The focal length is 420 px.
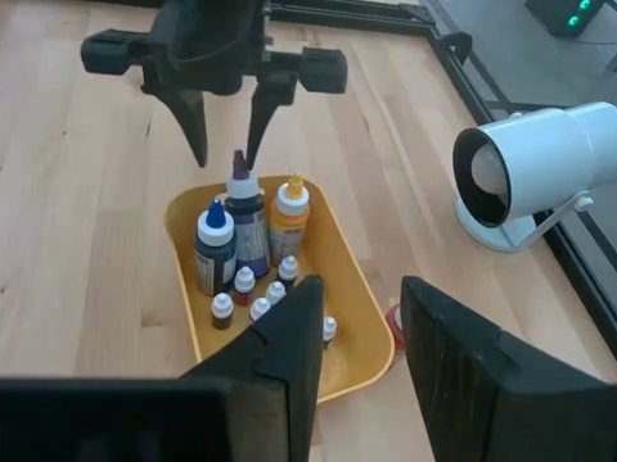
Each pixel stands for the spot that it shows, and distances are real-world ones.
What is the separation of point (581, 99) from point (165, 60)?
284.8 cm

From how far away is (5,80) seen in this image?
0.520 metres

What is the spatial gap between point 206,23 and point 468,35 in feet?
2.182

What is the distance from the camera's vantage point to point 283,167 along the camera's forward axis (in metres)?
0.515

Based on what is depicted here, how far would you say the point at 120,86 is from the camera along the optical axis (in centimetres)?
54.9

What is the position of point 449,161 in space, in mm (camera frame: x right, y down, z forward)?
(198, -98, 579)

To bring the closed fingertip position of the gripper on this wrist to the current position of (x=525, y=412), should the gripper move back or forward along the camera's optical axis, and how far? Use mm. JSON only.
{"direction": "back", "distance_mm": 55}

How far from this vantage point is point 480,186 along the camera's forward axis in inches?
17.51

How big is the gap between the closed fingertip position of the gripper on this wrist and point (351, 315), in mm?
261

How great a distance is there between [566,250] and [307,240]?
320mm

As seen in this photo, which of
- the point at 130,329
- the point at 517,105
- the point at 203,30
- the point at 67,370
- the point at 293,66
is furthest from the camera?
the point at 517,105

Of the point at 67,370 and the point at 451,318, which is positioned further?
the point at 67,370

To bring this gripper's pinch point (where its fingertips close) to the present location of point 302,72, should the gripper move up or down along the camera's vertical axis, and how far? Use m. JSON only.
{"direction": "up", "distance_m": 0.128}

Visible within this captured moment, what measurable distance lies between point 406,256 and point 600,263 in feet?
5.269

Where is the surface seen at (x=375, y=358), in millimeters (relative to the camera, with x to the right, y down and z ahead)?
(54, 102, 334)

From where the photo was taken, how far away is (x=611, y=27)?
283.1 cm

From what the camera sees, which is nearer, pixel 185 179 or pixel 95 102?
pixel 185 179

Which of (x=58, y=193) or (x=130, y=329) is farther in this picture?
(x=58, y=193)

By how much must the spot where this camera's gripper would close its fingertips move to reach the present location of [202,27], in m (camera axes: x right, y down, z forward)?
(-0.074, -0.132, 0.128)

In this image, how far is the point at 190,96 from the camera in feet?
1.038

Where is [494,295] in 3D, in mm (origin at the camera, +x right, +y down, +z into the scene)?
(206, 72, 455)

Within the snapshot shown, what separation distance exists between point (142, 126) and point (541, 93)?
254.5cm

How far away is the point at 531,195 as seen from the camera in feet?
1.300

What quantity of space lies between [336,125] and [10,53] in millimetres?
429

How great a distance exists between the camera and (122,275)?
0.395m

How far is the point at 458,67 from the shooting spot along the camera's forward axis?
0.711 metres

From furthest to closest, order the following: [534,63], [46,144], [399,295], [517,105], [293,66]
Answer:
1. [534,63]
2. [517,105]
3. [46,144]
4. [399,295]
5. [293,66]
